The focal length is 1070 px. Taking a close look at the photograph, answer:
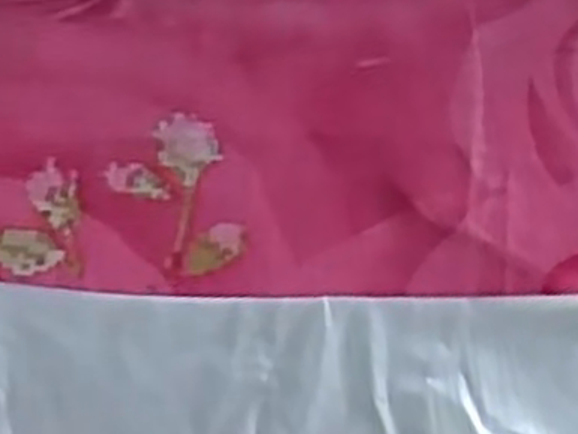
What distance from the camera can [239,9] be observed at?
0.502m

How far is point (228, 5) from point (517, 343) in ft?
0.695

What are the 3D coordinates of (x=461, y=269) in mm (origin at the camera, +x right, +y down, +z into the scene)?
(67, 21, 421)

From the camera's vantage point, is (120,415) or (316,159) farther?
(316,159)

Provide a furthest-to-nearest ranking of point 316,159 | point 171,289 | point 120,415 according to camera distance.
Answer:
point 316,159
point 171,289
point 120,415

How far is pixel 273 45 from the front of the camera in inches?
19.40

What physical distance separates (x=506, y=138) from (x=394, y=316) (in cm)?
10.6

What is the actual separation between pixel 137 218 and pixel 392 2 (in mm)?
173

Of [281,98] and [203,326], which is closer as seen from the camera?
[203,326]

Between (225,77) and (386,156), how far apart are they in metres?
0.080

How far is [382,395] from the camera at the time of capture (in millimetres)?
383

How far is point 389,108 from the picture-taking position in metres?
0.474

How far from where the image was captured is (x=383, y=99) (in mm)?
477

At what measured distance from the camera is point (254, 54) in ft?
1.599

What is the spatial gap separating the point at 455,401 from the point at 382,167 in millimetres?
114

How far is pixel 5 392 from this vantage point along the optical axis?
370mm

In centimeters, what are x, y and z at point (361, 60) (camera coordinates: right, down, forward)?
(3.3, -7.1, 48.9)

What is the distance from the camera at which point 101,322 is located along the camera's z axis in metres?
0.391

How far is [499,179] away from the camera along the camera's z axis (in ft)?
1.476

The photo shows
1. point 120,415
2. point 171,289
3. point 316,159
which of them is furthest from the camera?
point 316,159

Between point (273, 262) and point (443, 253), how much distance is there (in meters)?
0.067

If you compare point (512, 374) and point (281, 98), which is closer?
point (512, 374)

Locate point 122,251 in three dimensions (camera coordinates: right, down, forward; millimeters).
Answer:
(-65, 14, 415)
